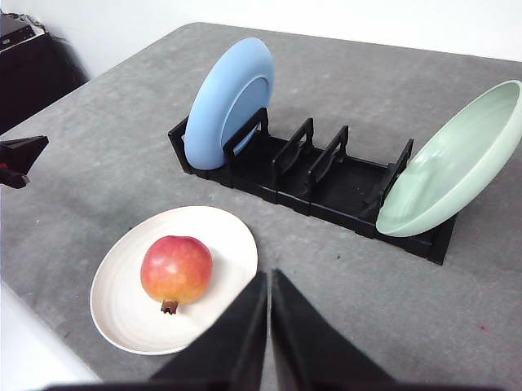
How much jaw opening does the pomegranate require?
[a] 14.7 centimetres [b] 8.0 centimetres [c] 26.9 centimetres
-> [b] 8.0 centimetres
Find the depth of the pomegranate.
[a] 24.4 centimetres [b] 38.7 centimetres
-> [b] 38.7 centimetres
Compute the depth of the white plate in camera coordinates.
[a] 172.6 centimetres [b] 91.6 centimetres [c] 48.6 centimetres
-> [c] 48.6 centimetres
